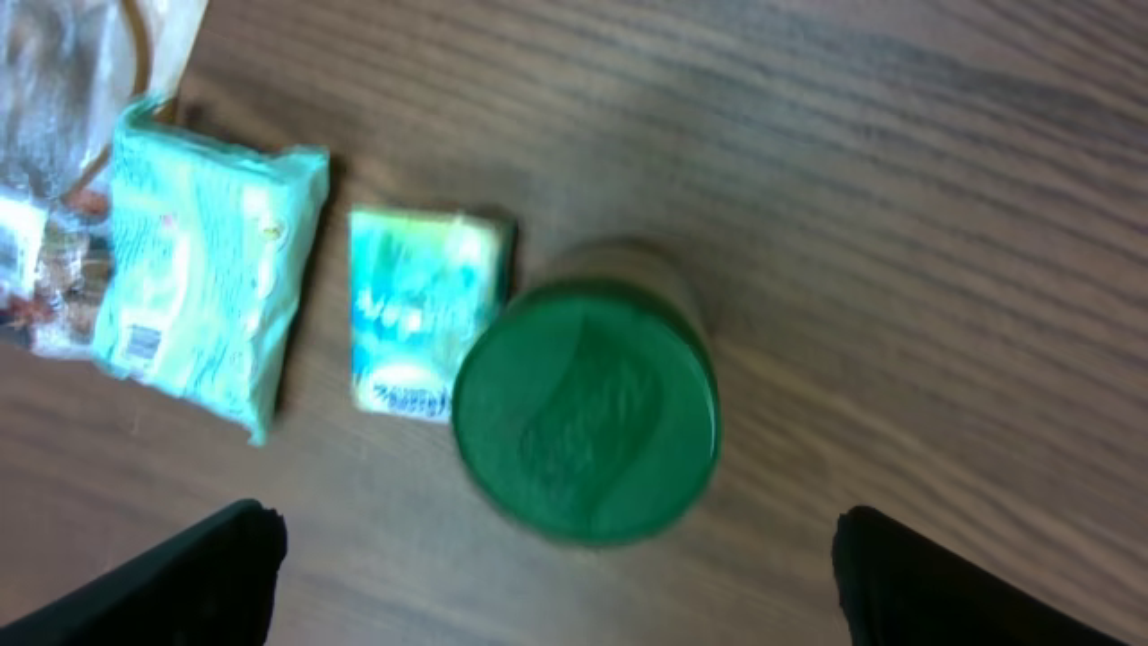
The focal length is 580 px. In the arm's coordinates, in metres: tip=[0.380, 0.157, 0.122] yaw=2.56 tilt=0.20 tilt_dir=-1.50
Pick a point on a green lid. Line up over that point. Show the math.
Green lid: pixel (587, 427)
Where the gripper would land: (591, 418)
Error right in the picture: about -0.002 m
Error up in the picture: about -0.002 m
Picture right, in the arm's axes = (cos(yaw), sin(yaw)) = (cos(2.56), sin(2.56)) = (-0.836, 0.549)
Picture up, in the arm's axes = (-sin(yaw), cos(yaw)) = (-0.549, -0.836)
Move = error right * picture right + error up * picture up = -0.002 * (-0.836, 0.549) + (-0.002) * (-0.549, -0.836) = (0.003, 0.001) m
Target = tip + move = (0.380, 0.157) + (0.003, 0.001) = (0.383, 0.158) m
Length of the move = sqrt(0.003^2 + 0.001^2) = 0.003 m
Lined up already (within 0.02 m)? 0.003 < 0.02, so yes
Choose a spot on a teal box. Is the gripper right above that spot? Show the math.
Teal box: pixel (427, 257)
Where the gripper would land: (591, 418)
Error right in the picture: about -0.060 m
Error up in the picture: about 0.028 m
Picture right, in the arm's axes = (cos(yaw), sin(yaw)) = (cos(2.56), sin(2.56)) = (-0.836, 0.549)
Picture up, in the arm's axes = (-sin(yaw), cos(yaw)) = (-0.549, -0.836)
Move = error right * picture right + error up * picture up = -0.060 * (-0.836, 0.549) + 0.028 * (-0.549, -0.836) = (0.035, -0.056) m
Target = tip + move = (0.380, 0.157) + (0.035, -0.056) = (0.415, 0.101) m
Length of the move = sqrt(0.035^2 + (-0.056)^2) = 0.066 m
Lined up (within 0.02 m)? 0.066 >= 0.02, so no
